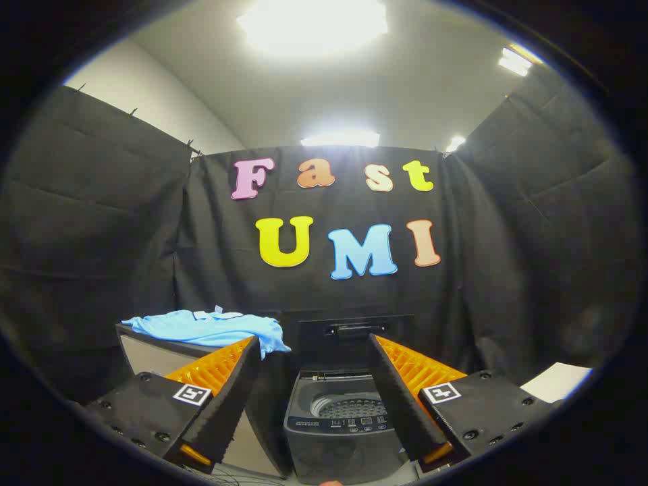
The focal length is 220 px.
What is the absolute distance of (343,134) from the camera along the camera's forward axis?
8.411 ft

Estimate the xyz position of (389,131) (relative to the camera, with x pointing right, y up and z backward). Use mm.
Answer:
(865, 1697, -2479)

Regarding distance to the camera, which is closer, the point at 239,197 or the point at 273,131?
the point at 239,197

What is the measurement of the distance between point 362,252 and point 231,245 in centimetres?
71.8

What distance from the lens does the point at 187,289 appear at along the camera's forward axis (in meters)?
0.98

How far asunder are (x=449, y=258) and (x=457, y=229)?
0.21 metres

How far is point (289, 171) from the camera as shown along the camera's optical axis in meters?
1.33

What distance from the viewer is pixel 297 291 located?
114.0cm

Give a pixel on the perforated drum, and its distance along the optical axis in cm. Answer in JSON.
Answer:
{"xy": [352, 407], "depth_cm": 41.9}

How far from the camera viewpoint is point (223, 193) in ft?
3.98

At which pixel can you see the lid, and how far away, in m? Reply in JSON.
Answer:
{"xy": [354, 341], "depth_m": 0.592}

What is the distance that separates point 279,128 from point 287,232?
79.32 inches

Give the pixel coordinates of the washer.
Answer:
(339, 432)

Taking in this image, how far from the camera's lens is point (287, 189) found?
1293 mm

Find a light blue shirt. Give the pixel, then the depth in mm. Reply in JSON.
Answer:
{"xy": [207, 329], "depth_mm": 406}

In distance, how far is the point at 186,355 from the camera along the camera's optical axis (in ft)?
1.02

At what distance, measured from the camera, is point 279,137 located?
2.59 meters

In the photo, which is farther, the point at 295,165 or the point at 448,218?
the point at 295,165

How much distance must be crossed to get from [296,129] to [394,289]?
2.47 metres

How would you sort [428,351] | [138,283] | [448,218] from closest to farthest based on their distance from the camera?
[138,283] < [428,351] < [448,218]

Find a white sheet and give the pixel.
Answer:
[557, 381]

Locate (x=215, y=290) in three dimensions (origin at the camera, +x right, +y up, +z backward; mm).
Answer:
(-575, -285, -1049)

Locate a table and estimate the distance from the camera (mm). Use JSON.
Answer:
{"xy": [150, 347], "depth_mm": 309}
